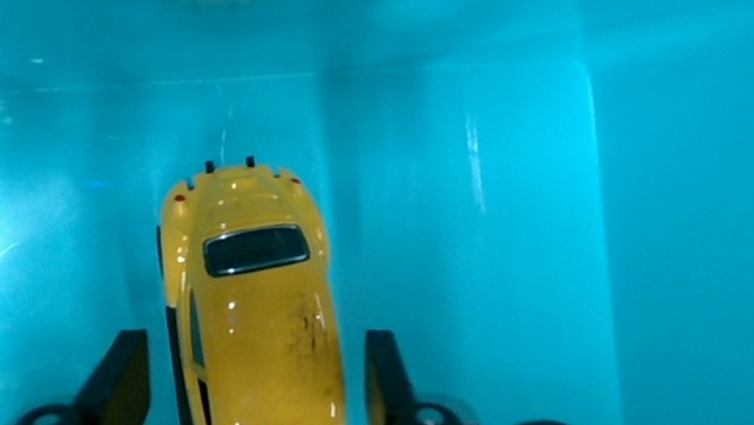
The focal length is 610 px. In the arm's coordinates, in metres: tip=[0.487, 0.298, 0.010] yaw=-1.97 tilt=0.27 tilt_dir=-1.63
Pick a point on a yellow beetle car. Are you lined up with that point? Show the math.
Yellow beetle car: at (255, 335)
Where the gripper would land: (255, 359)
Gap right in the image ≈ -0.005 m
Gap up in the image ≈ 0.015 m
Image right, in the arm's axes = (cos(yaw), sin(yaw)) = (cos(-1.97), sin(-1.97)) = (-0.389, -0.921)
Image up, in the arm's axes = (-sin(yaw), cos(yaw)) = (0.921, -0.389)
Move = gap right × image right + gap up × image up = -0.005 × (-0.389, -0.921) + 0.015 × (0.921, -0.389) = (0.016, -0.001) m
Target = tip + move = (0.487, 0.298) + (0.016, -0.001) = (0.503, 0.297) m
Length of the move = √(0.016² + (-0.001)²) = 0.016 m
Lined up (within 0.02 m)? 0.016 < 0.02, so yes
